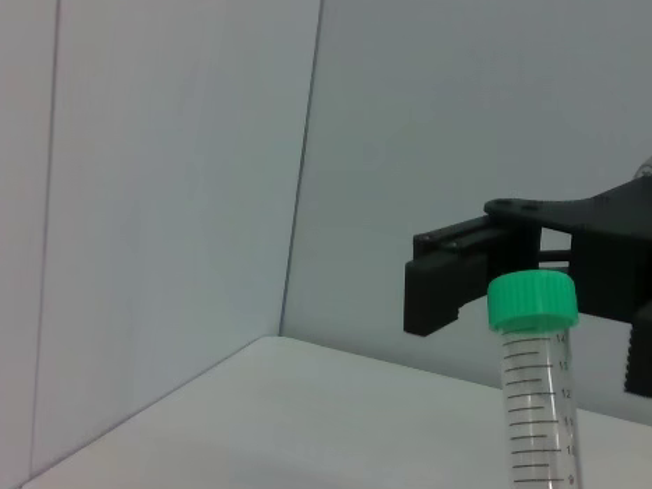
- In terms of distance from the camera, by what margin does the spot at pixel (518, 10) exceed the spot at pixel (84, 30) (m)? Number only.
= 0.278
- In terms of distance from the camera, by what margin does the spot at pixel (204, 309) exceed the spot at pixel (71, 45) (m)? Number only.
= 0.236
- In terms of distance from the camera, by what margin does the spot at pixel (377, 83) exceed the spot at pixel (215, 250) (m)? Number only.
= 0.109
